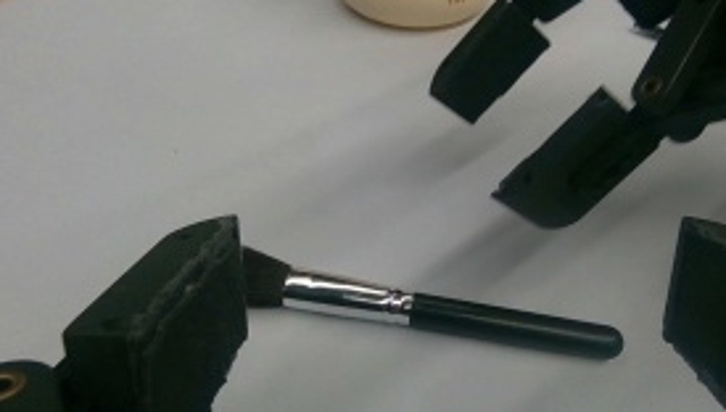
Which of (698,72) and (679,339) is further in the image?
(698,72)

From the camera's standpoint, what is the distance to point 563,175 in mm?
158

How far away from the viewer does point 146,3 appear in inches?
14.71

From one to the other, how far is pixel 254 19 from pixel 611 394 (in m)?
0.290

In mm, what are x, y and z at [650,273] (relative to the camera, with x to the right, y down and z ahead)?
(116, 27, 222)

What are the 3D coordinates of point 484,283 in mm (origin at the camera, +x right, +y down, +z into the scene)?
(47, 30, 220)

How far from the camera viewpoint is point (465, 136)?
0.281 m

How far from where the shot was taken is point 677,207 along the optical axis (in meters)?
0.246

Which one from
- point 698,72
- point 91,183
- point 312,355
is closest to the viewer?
point 698,72

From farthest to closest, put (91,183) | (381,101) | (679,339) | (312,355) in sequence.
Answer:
(381,101) → (91,183) → (312,355) → (679,339)

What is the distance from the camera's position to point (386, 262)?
22.8 centimetres

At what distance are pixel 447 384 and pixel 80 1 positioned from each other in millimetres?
334

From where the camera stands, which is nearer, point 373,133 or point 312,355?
point 312,355

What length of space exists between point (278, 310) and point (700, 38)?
159 mm

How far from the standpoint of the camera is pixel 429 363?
0.197 meters

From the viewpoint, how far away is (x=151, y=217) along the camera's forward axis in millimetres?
246

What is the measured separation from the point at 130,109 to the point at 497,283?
201 millimetres

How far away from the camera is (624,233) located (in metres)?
0.236

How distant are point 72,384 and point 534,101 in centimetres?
27.6

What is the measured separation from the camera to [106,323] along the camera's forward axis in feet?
0.221

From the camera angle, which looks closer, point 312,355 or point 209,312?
point 209,312

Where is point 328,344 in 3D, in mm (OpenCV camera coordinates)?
(-12, 49, 203)

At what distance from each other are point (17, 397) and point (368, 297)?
5.95 inches
